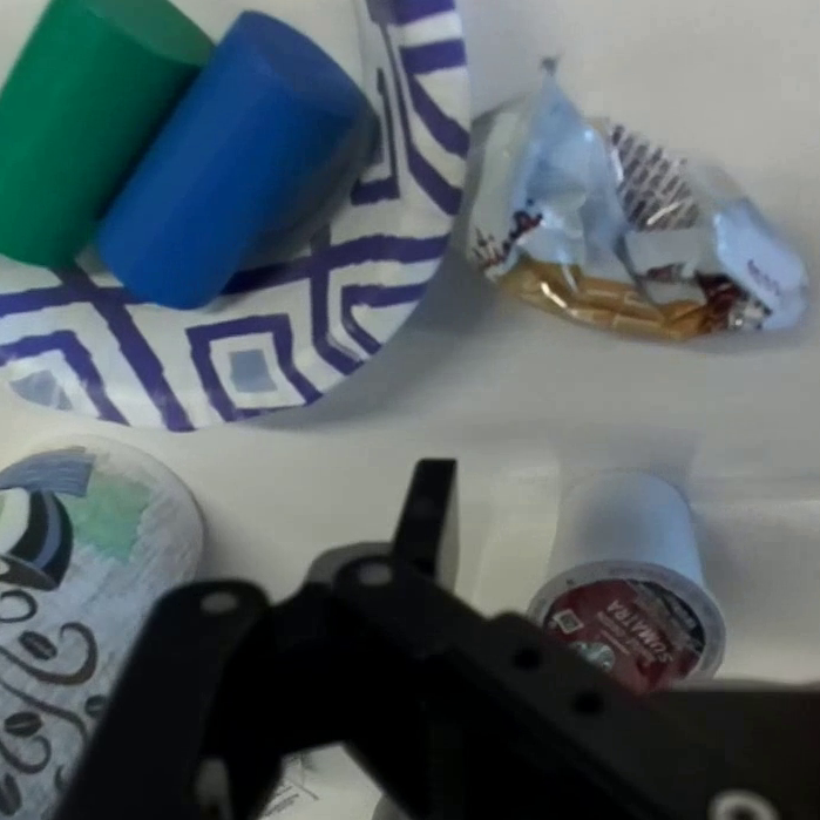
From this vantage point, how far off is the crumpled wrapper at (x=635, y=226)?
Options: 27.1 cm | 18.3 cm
18.3 cm
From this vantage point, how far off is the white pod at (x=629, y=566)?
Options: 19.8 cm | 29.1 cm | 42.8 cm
19.8 cm
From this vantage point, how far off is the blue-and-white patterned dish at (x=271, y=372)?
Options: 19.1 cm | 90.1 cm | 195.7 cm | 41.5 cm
19.1 cm
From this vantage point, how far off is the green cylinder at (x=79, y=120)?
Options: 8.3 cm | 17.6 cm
17.6 cm
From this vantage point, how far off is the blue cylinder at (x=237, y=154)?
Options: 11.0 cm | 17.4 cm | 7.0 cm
17.4 cm
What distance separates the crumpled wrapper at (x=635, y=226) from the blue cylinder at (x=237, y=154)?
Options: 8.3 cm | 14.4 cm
8.3 cm
